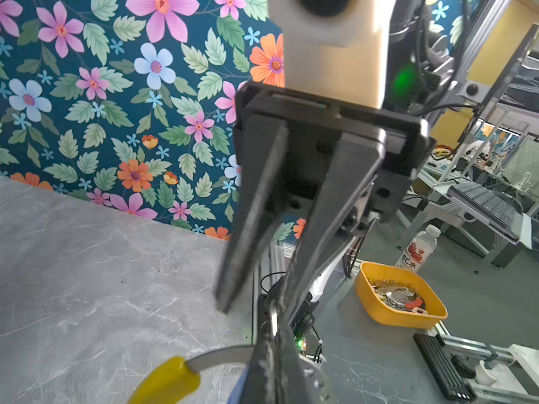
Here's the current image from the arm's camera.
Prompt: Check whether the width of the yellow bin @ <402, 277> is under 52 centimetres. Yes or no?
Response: Yes

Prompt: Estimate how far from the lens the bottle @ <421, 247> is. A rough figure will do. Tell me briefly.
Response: 86 centimetres.

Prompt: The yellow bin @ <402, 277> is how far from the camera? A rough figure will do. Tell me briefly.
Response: Somewhere near 83 centimetres.

